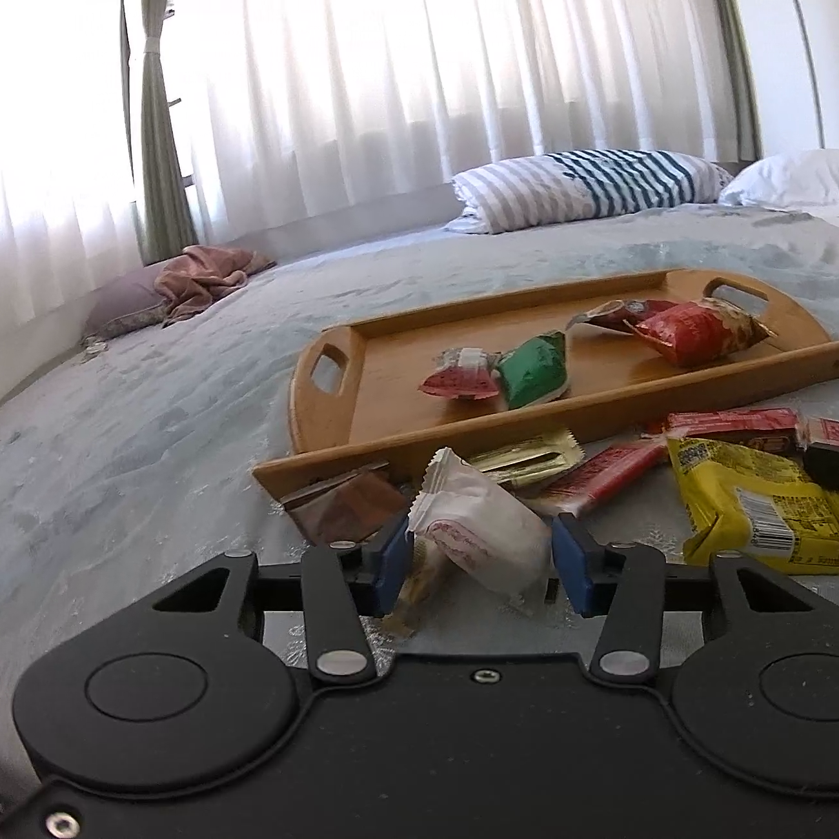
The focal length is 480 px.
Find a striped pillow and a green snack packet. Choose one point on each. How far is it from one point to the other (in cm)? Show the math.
Striped pillow: at (519, 193), depth: about 121.0 cm
Green snack packet: at (534, 374), depth: about 27.4 cm
Gap in the image plane: about 55.9 cm
Depth gap = 121.0 - 27.4 = 93.6 cm
Total distance = sqrt(gap in the image plane^2 + depth gap^2) = sqrt(55.9^2 + 93.6^2) = 109.0 cm
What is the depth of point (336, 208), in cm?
159.7
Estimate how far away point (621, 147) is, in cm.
162.3
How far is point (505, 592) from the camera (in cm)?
14.6
